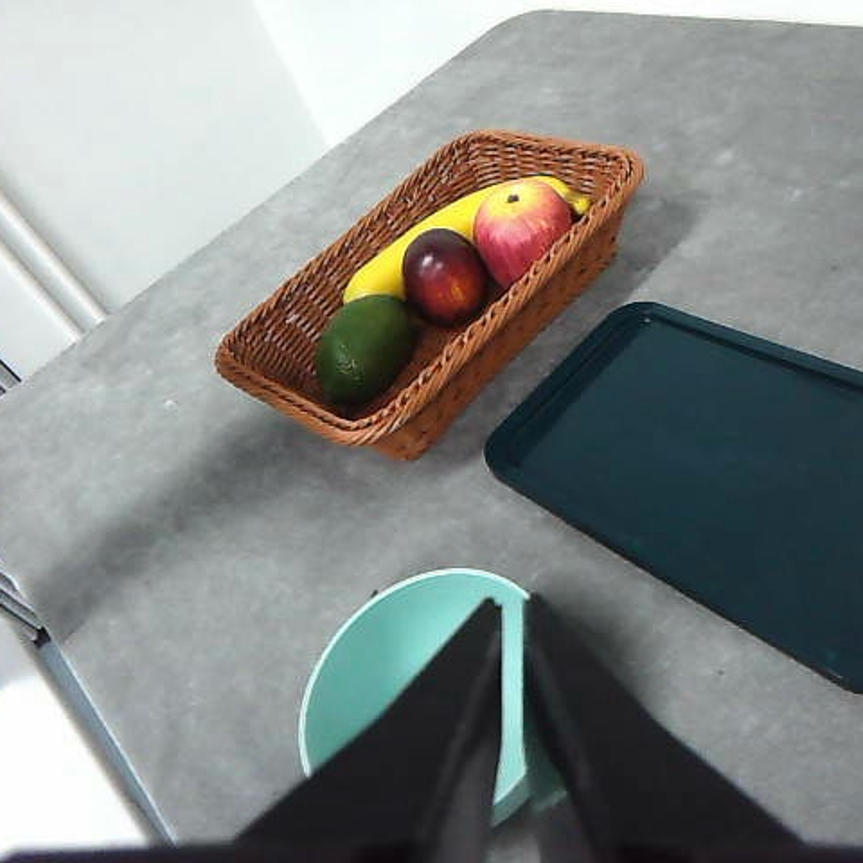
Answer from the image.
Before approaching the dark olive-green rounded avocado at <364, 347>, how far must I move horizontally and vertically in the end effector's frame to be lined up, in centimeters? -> Shift 9.6 centimeters to the left and 7.2 centimeters down.
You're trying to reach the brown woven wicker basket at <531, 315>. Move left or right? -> Confirmed: right.
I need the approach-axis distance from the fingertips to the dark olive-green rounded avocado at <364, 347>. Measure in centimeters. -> The dark olive-green rounded avocado at <364, 347>: 41.5 centimeters.
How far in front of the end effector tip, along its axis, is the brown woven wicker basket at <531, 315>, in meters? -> Close to 0.427 meters.
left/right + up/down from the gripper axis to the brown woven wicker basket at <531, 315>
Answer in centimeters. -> The in-plane displacement from the gripper axis to the brown woven wicker basket at <531, 315> amounts to 1.5 centimeters to the right and 5.3 centimeters down.
